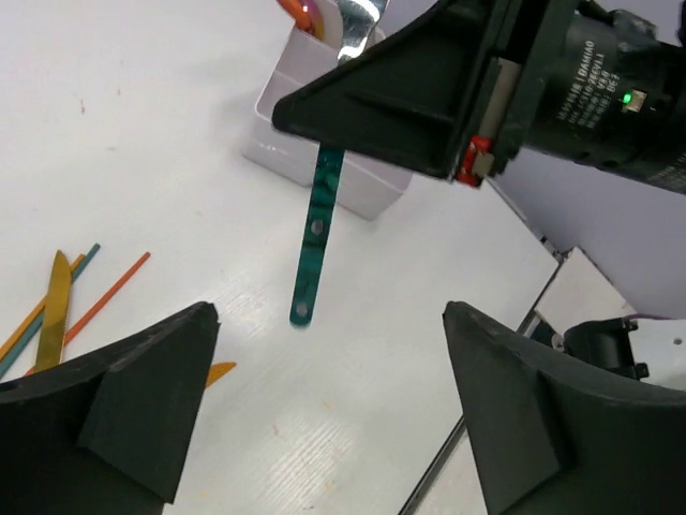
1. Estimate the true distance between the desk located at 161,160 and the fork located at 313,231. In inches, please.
About 12.0 inches
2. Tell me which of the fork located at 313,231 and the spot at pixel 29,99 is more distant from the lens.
The spot at pixel 29,99
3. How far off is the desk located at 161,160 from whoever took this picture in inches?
About 17.1 inches
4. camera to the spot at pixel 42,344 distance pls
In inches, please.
About 12.4 inches
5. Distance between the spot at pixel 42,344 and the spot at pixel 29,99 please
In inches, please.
About 9.7 inches
